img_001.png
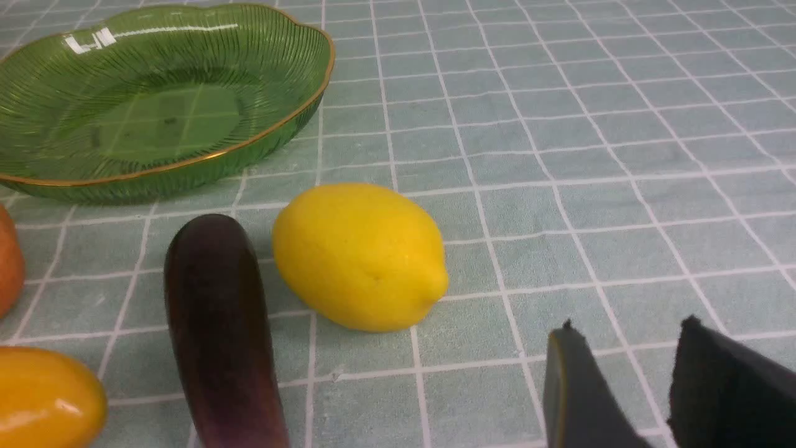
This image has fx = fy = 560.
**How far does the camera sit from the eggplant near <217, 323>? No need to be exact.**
The camera is 22 cm from the eggplant near <217, 323>.

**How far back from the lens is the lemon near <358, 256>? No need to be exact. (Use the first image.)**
Approximately 24 cm.

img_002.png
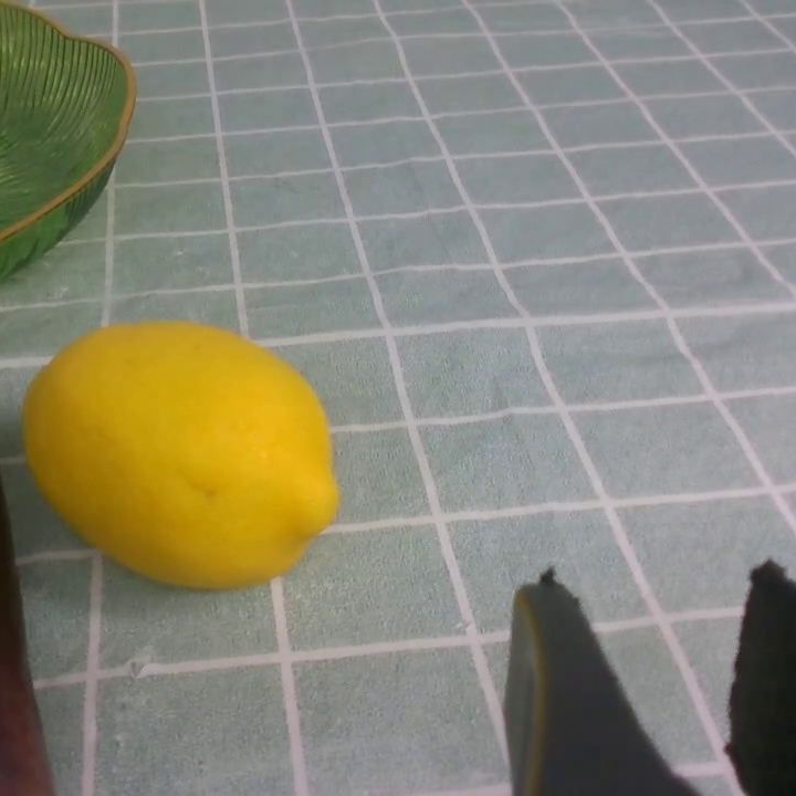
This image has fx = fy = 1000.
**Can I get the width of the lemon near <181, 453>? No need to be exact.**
I'd say 8 cm.

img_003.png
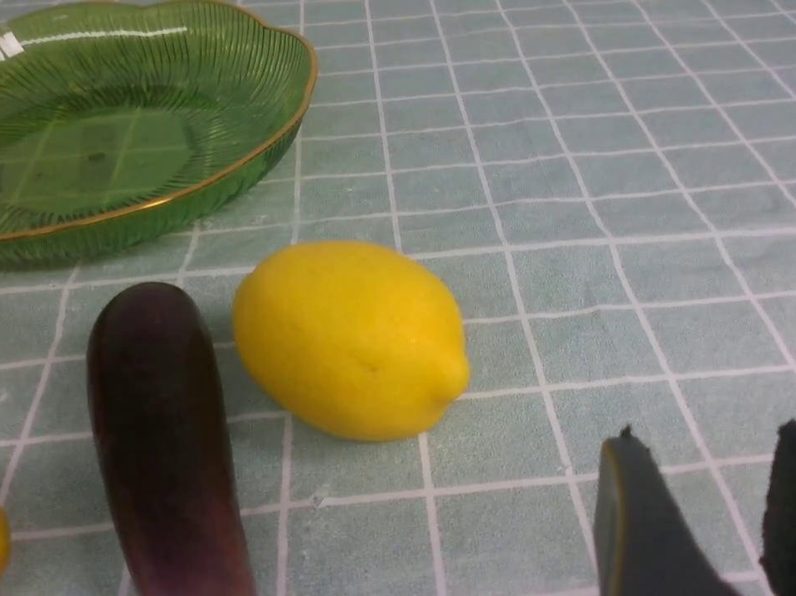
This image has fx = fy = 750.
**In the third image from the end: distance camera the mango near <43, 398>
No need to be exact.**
Looks like 20 cm.

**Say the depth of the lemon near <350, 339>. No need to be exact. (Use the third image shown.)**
The depth is 23 cm.

